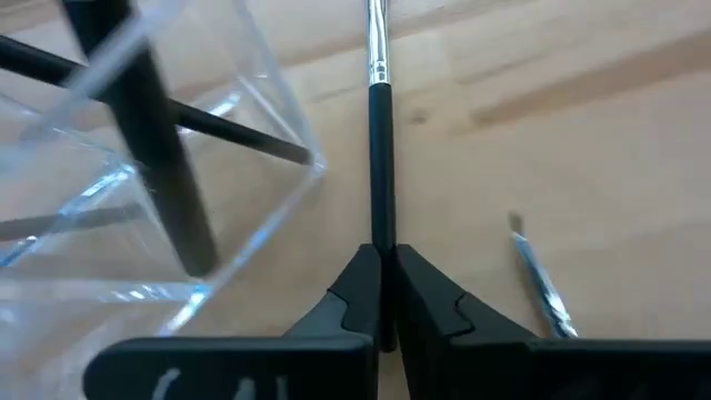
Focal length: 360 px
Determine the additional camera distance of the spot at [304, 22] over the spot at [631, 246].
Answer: Looks like 2.0 cm.
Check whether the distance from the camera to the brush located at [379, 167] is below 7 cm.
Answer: No.
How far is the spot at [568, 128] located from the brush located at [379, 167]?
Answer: I get 5.1 cm.
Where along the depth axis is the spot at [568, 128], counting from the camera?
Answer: Roughly 9.5 cm.
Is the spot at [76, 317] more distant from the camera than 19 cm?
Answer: No.
